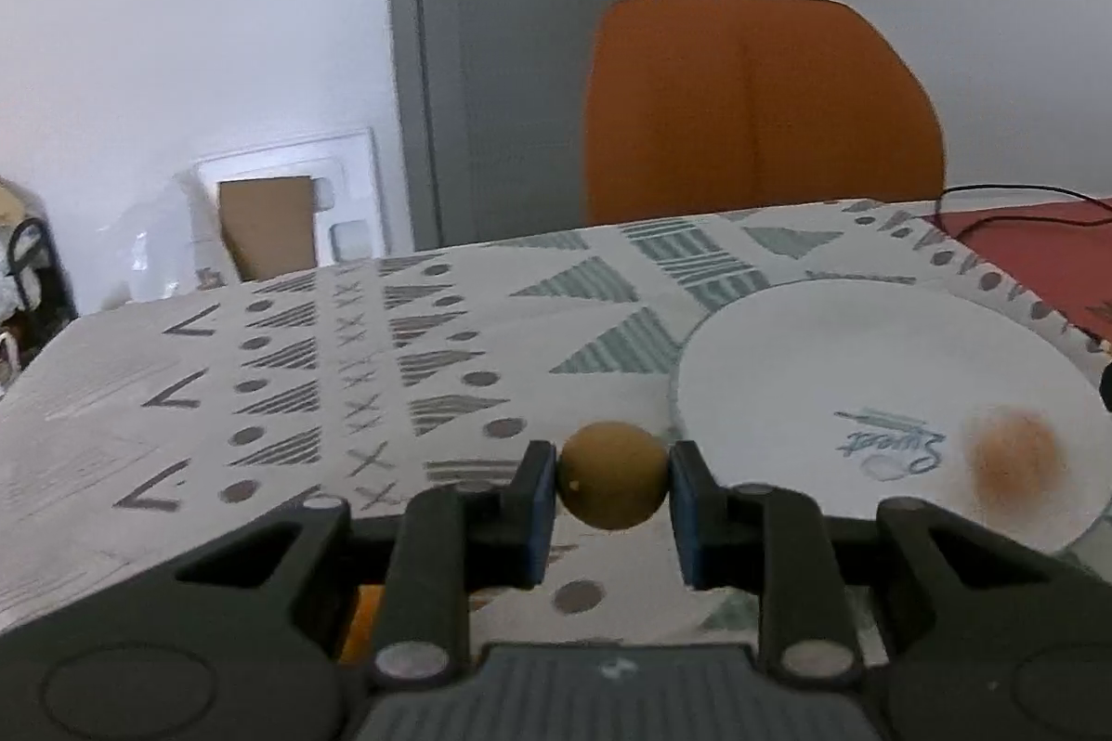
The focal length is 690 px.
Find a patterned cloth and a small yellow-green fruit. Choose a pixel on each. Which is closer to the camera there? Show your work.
Patterned cloth: pixel (161, 426), depth ≈ 31.0 cm
Small yellow-green fruit: pixel (615, 468), depth ≈ 13.8 cm
Compare the depths: 13.8 < 31.0
Closer: small yellow-green fruit
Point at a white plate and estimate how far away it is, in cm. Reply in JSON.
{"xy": [843, 393], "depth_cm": 33.4}
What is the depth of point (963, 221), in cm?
56.2
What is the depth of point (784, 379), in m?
0.335
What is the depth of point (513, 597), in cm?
23.7
